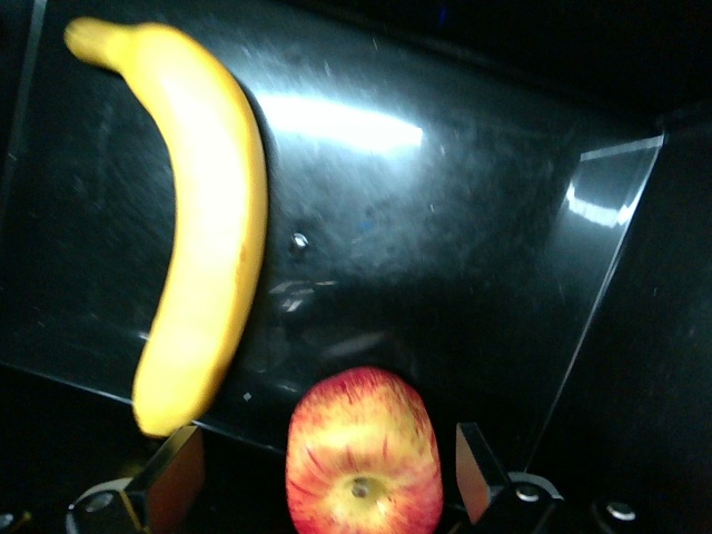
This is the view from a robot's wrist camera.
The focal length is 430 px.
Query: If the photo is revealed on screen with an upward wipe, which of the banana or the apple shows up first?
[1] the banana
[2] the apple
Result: 2
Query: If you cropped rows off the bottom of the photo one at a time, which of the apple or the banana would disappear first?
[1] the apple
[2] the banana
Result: 1
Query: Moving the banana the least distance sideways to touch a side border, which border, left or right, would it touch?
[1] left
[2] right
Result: 1
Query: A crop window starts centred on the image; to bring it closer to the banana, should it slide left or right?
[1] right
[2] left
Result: 2
